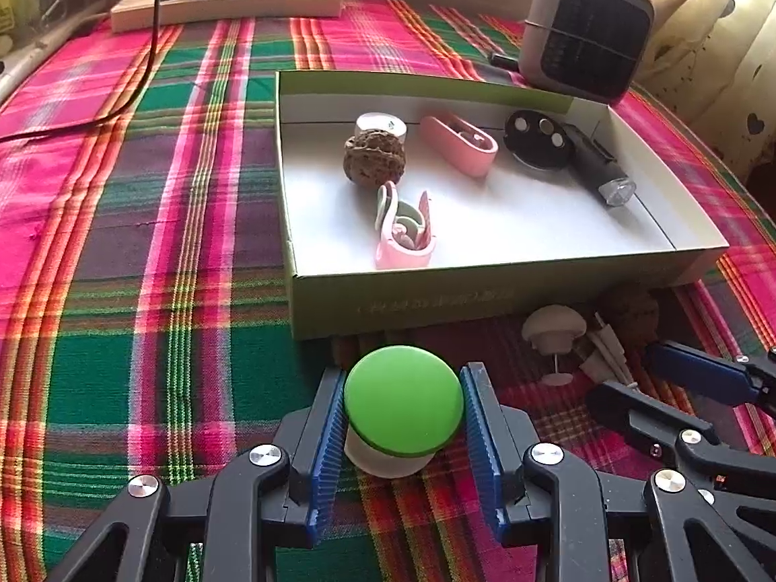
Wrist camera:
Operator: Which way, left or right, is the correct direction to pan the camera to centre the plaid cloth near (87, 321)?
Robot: Left
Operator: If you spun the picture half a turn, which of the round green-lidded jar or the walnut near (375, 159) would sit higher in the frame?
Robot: The round green-lidded jar
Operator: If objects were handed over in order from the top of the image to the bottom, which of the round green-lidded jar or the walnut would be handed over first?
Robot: The walnut
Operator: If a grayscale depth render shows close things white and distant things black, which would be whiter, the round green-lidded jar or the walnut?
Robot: The round green-lidded jar
